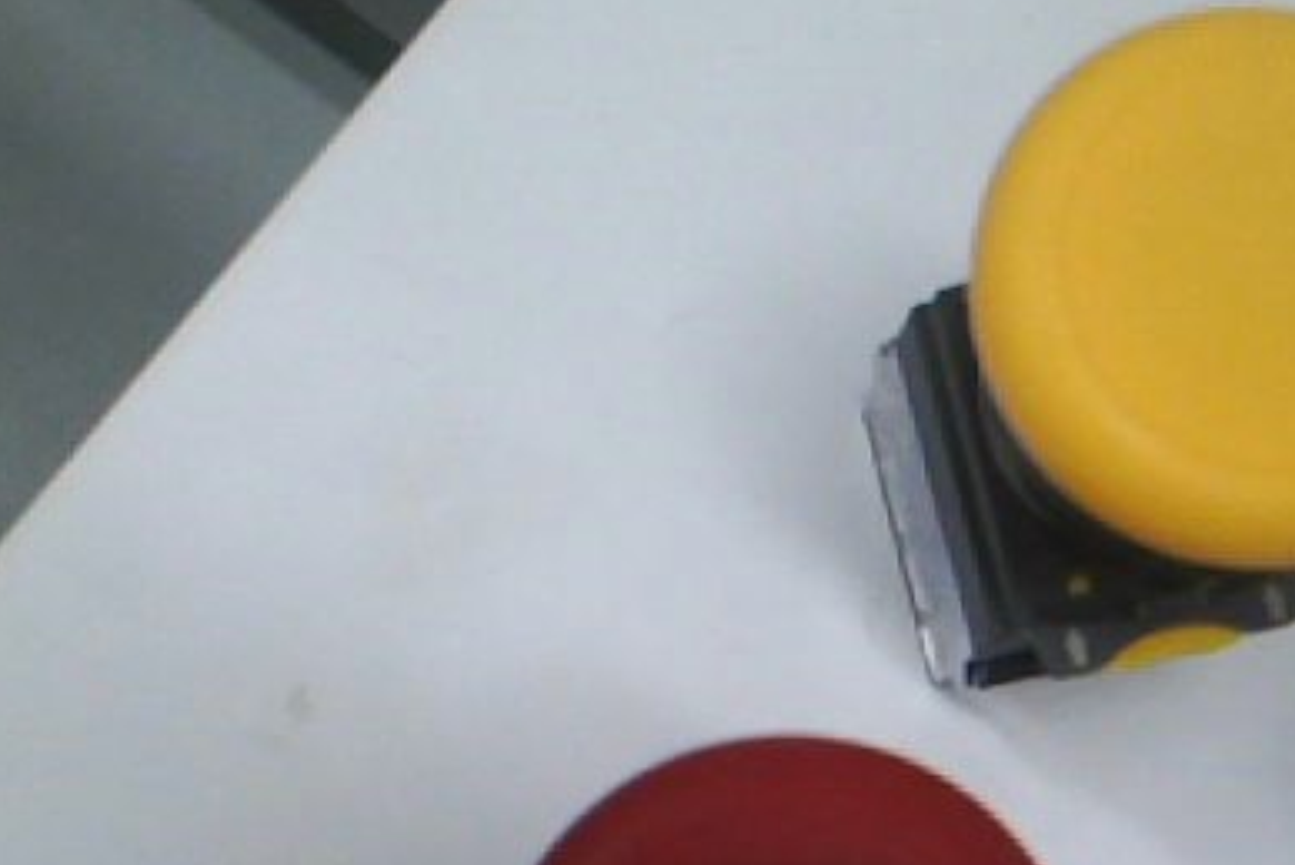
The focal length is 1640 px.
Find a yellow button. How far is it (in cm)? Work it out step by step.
Position in the image: (1253, 292)
Endpoints: (1254, 11), (1254, 566)
Size in the image = 566 − 11 = 555 px
True size ≈ 3.7 cm
Distance = focal length × true size ÷ size in the image = 1640 × 3.7 ÷ 555 = 10.9 cm
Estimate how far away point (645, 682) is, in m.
0.18
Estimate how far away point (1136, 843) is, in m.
0.18
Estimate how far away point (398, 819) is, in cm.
17.2
